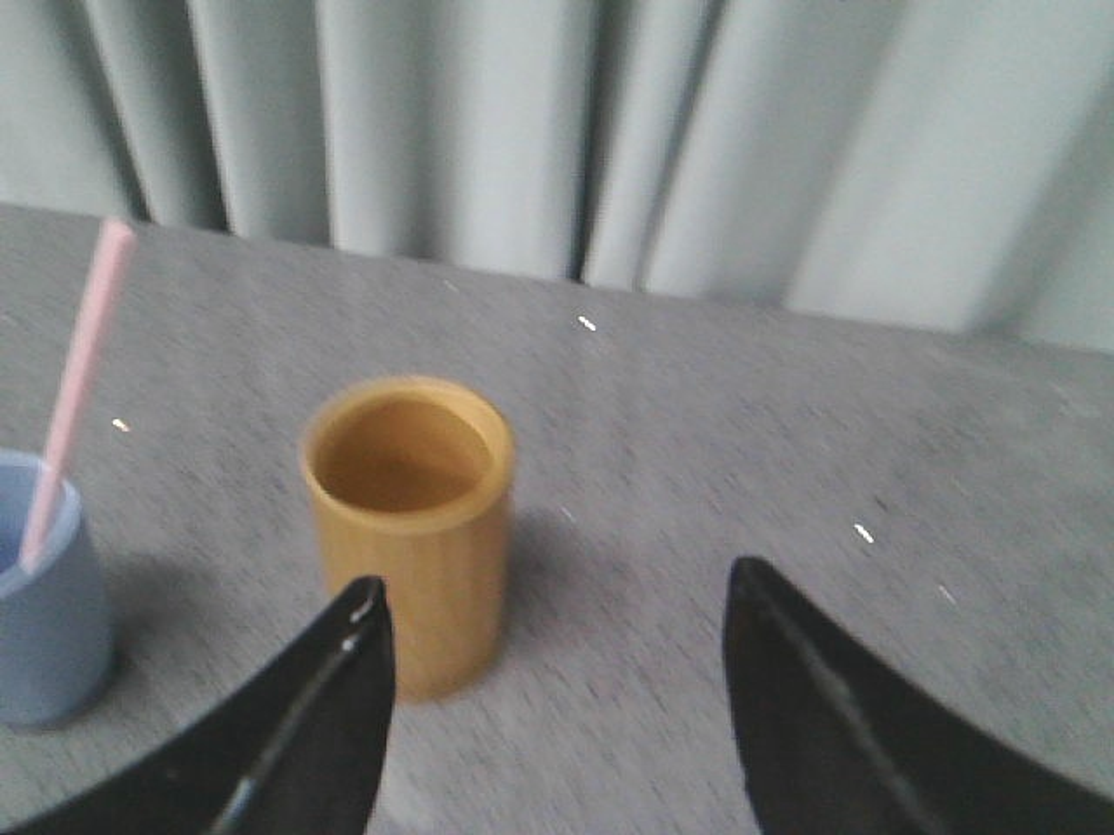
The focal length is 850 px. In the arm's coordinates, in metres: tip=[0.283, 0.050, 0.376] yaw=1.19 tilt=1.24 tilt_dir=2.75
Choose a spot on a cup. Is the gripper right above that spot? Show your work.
Cup: at (44, 601)
Where the gripper would land: below the picture
Error right in the picture ≈ -0.186 m
Error up in the picture ≈ 0.126 m
Picture right, in the arm's axes = (cos(yaw), sin(yaw)) = (cos(1.19), sin(1.19)) = (0.372, 0.928)
Picture up, in the arm's axes = (-sin(yaw), cos(yaw)) = (-0.928, 0.372)
Move = error right × picture right + error up × picture up = -0.186 × (0.372, 0.928) + 0.126 × (-0.928, 0.372) = (-0.186, -0.126) m
Goal = tip + move = (0.283, 0.050) + (-0.186, -0.126) = (0.097, -0.076) m
Distance to move = √((-0.186)² + (-0.126)²) = 0.225 m
Lined up (within 0.02 m)? 0.225 ≥ 0.02, so no
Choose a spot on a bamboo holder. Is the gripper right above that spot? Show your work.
Bamboo holder: at (415, 531)
Where the gripper would land: below the picture
Error right in the picture ≈ -0.050 m
Error up in the picture ≈ 0.131 m
Picture right, in the arm's axes = (cos(yaw), sin(yaw)) = (cos(1.19), sin(1.19)) = (0.372, 0.928)
Picture up, in the arm's axes = (-sin(yaw), cos(yaw)) = (-0.928, 0.372)
Move = error right × picture right + error up × picture up = -0.050 × (0.372, 0.928) + 0.131 × (-0.928, 0.372) = (-0.140, 0.002) m
Goal = tip + move = (0.283, 0.050) + (-0.140, 0.002) = (0.143, 0.052) m
Distance to move = √((-0.140)² + 0.002²) = 0.140 m
Lined up (within 0.02 m)? 0.140 ≥ 0.02, so no
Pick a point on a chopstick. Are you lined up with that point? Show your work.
Chopstick: at (79, 373)
Where the gripper would land: below the picture
Error right in the picture ≈ -0.169 m
Error up in the picture ≈ 0.172 m
Picture right, in the arm's axes = (cos(yaw), sin(yaw)) = (cos(1.19), sin(1.19)) = (0.372, 0.928)
Picture up, in the arm's axes = (-sin(yaw), cos(yaw)) = (-0.928, 0.372)
Move = error right × picture right + error up × picture up = -0.169 × (0.372, 0.928) + 0.172 × (-0.928, 0.372) = (-0.222, -0.093) m
Goal = tip + move = (0.283, 0.050) + (-0.222, -0.093) = (0.061, -0.043) m
Distance to move = √((-0.222)² + (-0.093)²) = 0.241 m
Lined up (within 0.02 m)? 0.241 ≥ 0.02, so no
